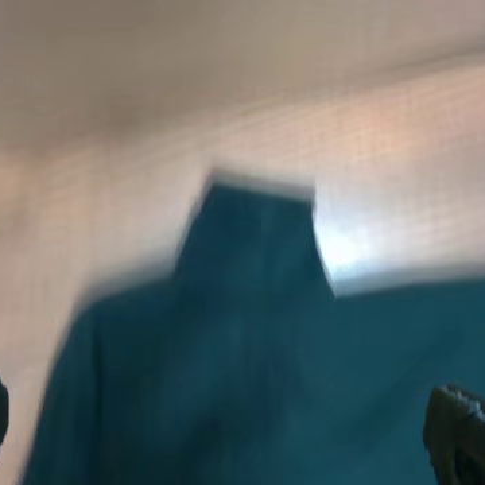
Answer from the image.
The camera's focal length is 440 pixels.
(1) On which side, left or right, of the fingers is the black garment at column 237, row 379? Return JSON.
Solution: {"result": "right"}
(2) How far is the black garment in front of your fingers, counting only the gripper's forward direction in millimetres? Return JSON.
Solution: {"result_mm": 179}
